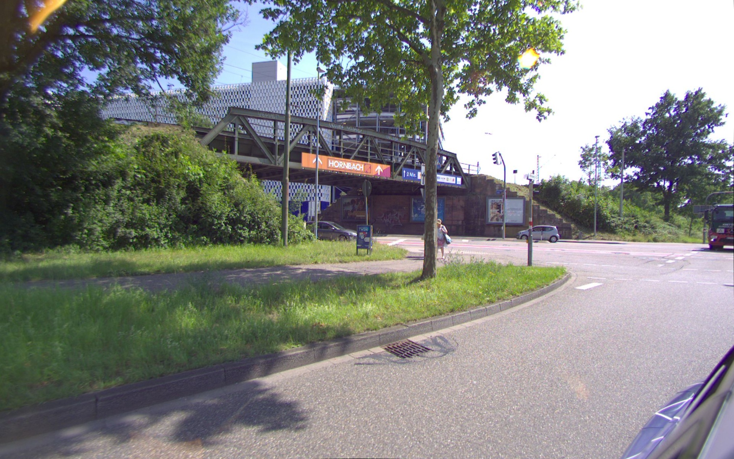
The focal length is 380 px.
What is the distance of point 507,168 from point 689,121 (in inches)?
1552

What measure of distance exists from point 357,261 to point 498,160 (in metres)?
17.7

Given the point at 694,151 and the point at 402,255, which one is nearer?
the point at 402,255

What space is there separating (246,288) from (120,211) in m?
10.9

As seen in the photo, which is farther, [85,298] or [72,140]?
[72,140]

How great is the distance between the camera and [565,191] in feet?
137

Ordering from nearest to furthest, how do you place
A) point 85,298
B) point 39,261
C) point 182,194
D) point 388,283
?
point 85,298, point 388,283, point 39,261, point 182,194

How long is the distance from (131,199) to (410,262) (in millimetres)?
11250

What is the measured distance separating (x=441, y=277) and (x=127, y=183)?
13.3 m

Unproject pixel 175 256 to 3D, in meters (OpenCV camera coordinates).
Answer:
(-6.11, 0.99, 12.45)

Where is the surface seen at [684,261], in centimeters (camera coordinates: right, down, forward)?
(1476, 159, 1741)

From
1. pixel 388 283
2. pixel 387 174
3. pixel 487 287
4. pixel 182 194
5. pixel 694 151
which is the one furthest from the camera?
pixel 694 151

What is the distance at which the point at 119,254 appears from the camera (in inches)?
472

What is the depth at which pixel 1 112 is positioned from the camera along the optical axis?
458 inches

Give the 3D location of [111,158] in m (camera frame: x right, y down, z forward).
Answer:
(-9.99, -2.58, 15.15)

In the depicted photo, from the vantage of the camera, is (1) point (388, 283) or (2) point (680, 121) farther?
(2) point (680, 121)

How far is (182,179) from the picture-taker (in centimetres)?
1579

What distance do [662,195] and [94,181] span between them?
71.1 metres

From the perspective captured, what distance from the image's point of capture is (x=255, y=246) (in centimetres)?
1527

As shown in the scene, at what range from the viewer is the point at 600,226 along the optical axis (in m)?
40.9

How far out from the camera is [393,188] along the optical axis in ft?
146

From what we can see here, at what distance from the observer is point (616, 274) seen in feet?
40.3

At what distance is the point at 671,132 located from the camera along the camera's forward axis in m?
53.8
